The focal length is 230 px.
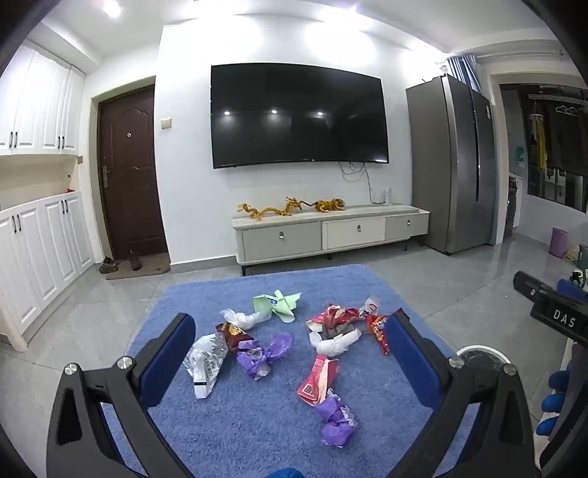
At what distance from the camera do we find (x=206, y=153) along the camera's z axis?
1.54 metres

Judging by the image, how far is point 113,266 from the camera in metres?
1.78

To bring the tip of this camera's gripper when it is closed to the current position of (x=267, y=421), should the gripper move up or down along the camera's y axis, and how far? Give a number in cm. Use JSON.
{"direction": "down", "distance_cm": 18.5}

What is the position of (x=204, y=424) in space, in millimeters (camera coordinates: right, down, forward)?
(-112, 229, 209)

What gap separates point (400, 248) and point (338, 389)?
206.5 centimetres

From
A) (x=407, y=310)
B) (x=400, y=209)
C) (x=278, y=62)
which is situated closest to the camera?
(x=407, y=310)

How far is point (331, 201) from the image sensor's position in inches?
70.55

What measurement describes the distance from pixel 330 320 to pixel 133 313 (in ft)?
4.57

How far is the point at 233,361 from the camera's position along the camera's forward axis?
0.33 m

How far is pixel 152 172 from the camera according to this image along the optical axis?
1928 millimetres

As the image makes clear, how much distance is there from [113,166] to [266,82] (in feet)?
5.97

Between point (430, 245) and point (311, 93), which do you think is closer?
point (311, 93)

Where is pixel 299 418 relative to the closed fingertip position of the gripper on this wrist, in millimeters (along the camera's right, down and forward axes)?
(11, 181, 94)

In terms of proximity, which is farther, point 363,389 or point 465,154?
point 465,154

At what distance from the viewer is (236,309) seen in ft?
1.55

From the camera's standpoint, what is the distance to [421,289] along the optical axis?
52.05 inches

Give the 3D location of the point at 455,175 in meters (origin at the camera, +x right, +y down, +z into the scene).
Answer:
(1.444, -0.629, 1.524)

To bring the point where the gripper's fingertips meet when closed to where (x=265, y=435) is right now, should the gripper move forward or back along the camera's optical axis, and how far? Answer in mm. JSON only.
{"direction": "forward", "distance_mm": 71}

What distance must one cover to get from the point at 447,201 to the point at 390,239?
0.67 meters

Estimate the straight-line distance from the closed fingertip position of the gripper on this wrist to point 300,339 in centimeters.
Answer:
27.6

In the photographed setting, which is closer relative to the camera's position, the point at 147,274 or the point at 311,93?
the point at 311,93

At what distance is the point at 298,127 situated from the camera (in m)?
1.59

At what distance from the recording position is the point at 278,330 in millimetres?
402

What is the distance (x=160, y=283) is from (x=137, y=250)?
900 millimetres

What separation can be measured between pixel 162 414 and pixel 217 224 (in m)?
1.62

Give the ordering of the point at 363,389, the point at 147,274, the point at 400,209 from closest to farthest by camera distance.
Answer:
the point at 363,389
the point at 147,274
the point at 400,209

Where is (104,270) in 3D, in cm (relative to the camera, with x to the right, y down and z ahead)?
(-193.7, 24.1, 173.7)
